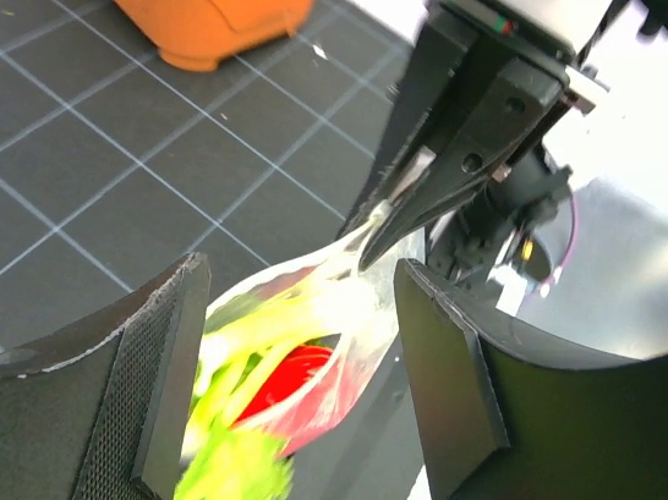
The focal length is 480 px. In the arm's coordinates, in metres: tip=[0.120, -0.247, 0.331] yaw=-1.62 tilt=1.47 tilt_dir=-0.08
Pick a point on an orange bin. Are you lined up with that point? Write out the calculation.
Orange bin: at (203, 10)
Going straight down, the gripper lands at: (250, 358)
Offset right in the picture ≈ -0.058 m
Offset up in the picture ≈ 0.393 m
Picture right, in the arm's axes = (cos(yaw), sin(yaw)) = (cos(-1.62), sin(-1.62)) = (-0.049, -0.999)
Picture up, in the arm's axes = (-sin(yaw), cos(yaw)) = (0.999, -0.049)
Move = offset right * picture right + offset up * picture up = -0.058 * (-0.049, -0.999) + 0.393 * (0.999, -0.049) = (0.395, 0.039) m
Goal = tip + move = (0.120, -0.247) + (0.395, 0.039) = (0.515, -0.208) m
Distance to move = sqrt(0.395^2 + 0.039^2) = 0.397 m
Lined up (within 0.02 m)? 0.397 >= 0.02, so no
